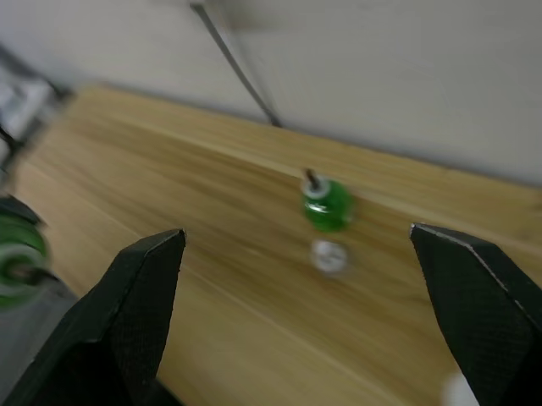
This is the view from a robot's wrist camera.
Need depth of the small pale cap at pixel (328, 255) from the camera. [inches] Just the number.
11.4
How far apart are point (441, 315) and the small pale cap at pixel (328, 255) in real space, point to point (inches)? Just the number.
8.1
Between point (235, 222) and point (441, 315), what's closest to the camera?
point (441, 315)
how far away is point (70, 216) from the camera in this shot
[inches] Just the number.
19.0
